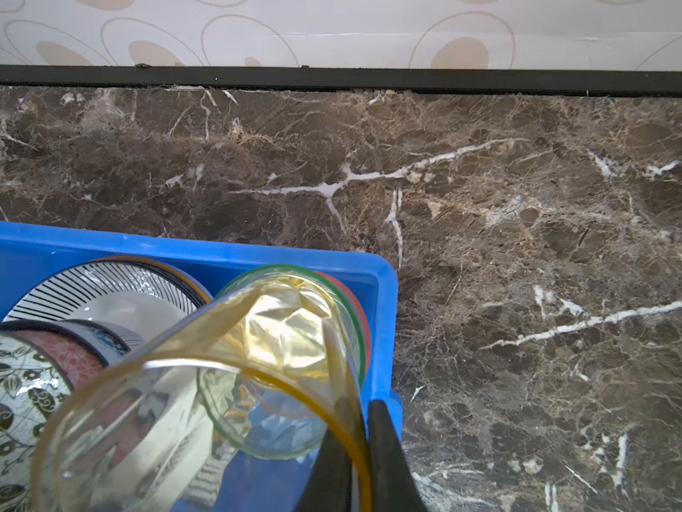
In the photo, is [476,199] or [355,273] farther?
[476,199]

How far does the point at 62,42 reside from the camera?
1.094ft

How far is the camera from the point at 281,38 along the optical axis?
293mm

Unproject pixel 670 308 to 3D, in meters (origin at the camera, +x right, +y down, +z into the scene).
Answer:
(0.284, 0.042, 0.227)

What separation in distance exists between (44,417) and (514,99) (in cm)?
44.4

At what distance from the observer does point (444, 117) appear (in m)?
0.271

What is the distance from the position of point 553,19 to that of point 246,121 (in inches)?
11.67

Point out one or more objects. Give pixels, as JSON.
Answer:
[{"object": "yellow tumbler", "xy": [289, 327]}]

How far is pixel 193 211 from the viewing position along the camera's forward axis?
0.302m

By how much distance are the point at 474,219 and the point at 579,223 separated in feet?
0.303

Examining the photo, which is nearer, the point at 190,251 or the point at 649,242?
the point at 190,251

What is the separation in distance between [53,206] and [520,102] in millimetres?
487

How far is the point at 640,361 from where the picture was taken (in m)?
0.227

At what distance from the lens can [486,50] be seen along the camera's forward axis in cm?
27.2

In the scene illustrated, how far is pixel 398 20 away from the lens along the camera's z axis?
0.257 metres

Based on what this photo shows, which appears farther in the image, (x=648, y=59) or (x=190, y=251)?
(x=648, y=59)

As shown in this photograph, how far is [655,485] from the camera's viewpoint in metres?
0.218

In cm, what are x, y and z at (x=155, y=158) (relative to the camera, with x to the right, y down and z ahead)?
(-19.2, -9.5, 31.4)
